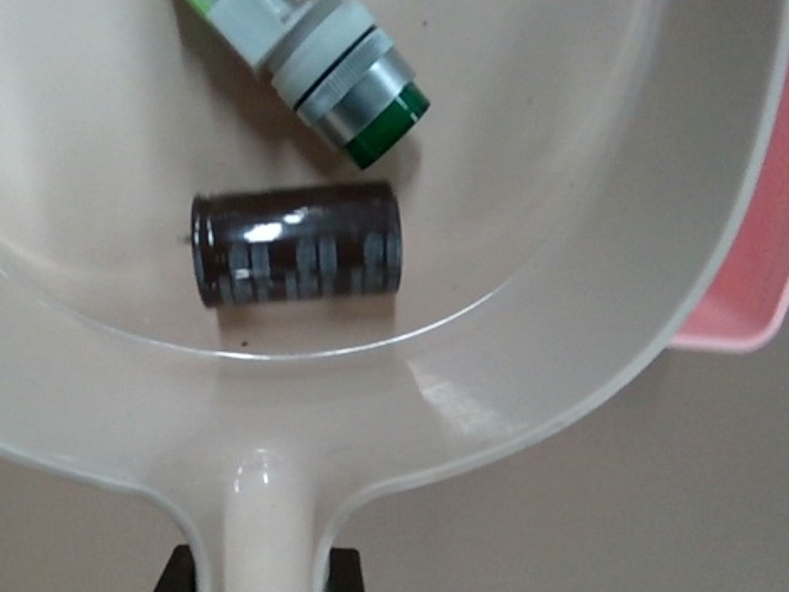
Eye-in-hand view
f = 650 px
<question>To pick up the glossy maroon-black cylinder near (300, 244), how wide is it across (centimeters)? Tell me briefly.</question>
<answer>To fit around the glossy maroon-black cylinder near (300, 244), the fingers should spread 3.0 cm.</answer>
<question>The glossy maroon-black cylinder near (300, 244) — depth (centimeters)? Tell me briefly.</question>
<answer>Looking through the camera, the glossy maroon-black cylinder near (300, 244) is about 16.8 cm away.</answer>
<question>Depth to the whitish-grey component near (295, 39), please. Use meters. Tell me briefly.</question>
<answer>Looking through the camera, the whitish-grey component near (295, 39) is about 0.158 m away.</answer>
